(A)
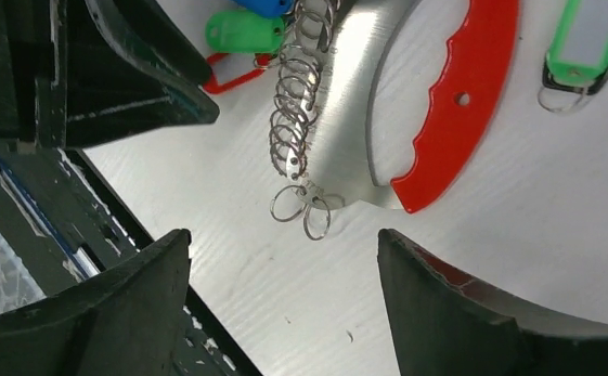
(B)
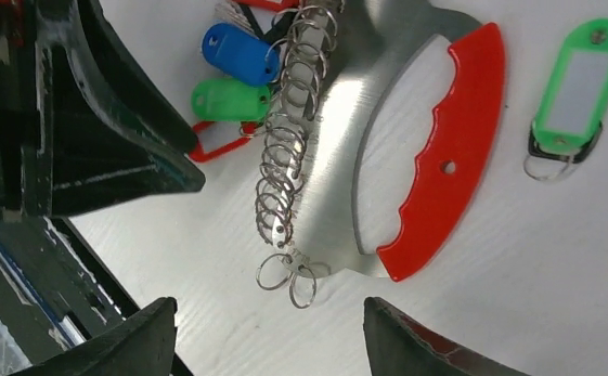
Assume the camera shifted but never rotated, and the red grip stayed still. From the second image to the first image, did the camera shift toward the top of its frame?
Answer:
no
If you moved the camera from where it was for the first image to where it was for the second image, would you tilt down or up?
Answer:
up
